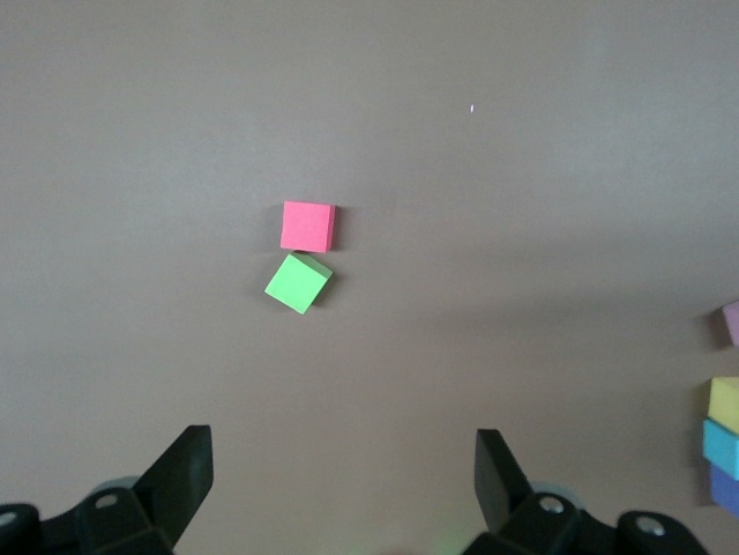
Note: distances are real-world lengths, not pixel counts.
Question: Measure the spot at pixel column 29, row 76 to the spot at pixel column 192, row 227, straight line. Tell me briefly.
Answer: Close to 0.295 metres.

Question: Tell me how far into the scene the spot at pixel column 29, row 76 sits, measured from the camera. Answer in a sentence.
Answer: The camera is 0.608 metres from the spot at pixel column 29, row 76.

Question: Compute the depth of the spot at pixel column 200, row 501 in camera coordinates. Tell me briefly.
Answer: About 0.141 metres from the camera.

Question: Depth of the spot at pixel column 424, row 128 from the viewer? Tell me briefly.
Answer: Somewhere near 0.600 metres.

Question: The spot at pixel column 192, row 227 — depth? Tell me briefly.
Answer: Maybe 0.635 metres.

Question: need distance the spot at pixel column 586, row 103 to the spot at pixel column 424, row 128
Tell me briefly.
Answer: Somewhere around 0.215 metres.

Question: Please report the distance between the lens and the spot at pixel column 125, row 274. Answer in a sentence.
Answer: The camera is 0.651 metres from the spot at pixel column 125, row 274.

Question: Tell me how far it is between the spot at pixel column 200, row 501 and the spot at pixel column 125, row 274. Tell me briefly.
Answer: Just about 0.601 metres.

